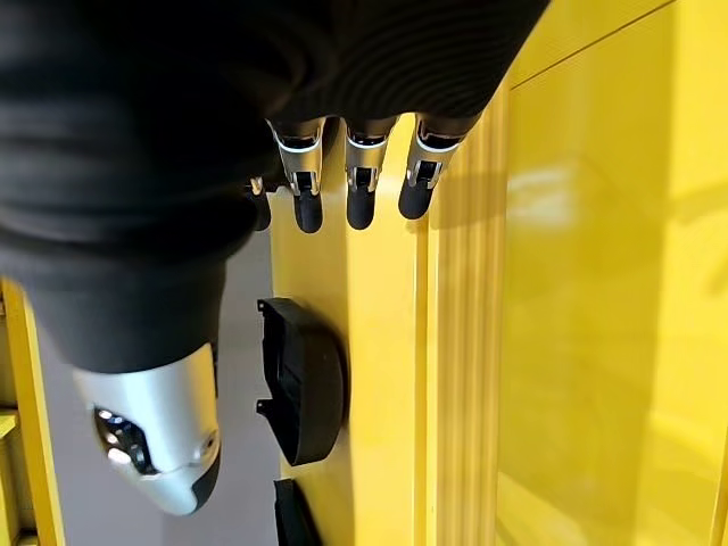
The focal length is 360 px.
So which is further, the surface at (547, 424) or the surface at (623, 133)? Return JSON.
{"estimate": "surface at (547, 424)"}
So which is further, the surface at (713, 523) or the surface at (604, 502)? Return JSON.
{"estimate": "surface at (604, 502)"}
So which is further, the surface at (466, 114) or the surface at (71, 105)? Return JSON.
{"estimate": "surface at (466, 114)"}
